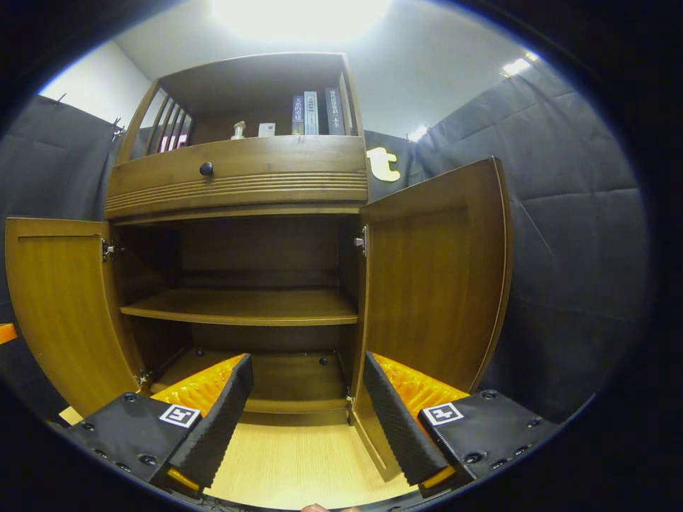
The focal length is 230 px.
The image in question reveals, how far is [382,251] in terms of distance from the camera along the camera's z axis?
13.16 inches

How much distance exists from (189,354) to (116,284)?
461 millimetres

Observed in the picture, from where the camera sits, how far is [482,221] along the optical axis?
0.490 feet

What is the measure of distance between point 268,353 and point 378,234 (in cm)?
71.3

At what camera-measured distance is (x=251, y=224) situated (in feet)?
2.52

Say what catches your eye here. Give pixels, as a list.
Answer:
- shoe cabinet (249, 284)
- pale floor (292, 462)

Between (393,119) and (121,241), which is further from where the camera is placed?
(393,119)

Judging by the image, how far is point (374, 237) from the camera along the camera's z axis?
0.36 metres

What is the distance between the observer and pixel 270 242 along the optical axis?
793 mm

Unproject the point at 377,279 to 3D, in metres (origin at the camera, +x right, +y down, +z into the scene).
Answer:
(0.057, 0.042, 0.354)

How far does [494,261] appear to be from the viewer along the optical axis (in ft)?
0.45

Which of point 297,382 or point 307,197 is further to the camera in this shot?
point 297,382

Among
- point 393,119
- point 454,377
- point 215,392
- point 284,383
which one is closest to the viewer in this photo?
point 215,392

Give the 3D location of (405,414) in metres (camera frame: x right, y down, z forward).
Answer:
(0.031, 0.076, 0.072)

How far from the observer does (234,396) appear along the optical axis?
0.09 m

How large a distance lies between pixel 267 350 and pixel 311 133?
34.14 inches

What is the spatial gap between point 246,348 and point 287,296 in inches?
16.21

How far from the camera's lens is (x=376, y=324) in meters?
0.35
